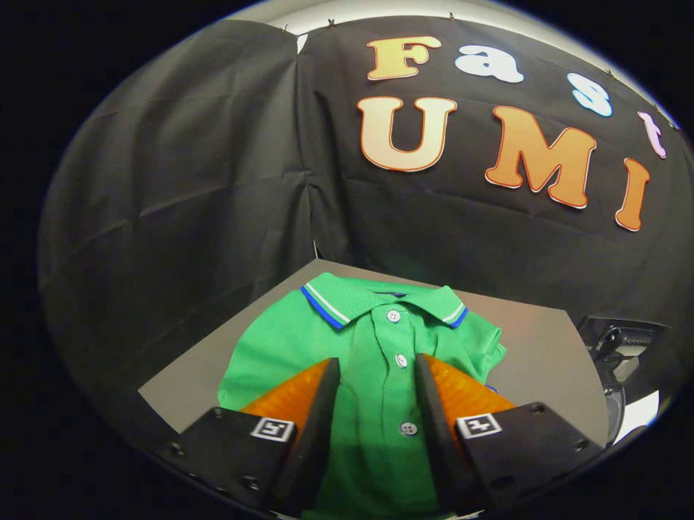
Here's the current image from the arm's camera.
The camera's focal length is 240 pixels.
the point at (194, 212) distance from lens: 60.0 centimeters.
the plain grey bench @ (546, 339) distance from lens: 19.6 centimeters.
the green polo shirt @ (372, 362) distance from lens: 14.0 centimeters.
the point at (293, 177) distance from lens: 86.5 centimeters.
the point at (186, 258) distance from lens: 61.5 centimeters.
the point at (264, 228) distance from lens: 84.0 centimeters.
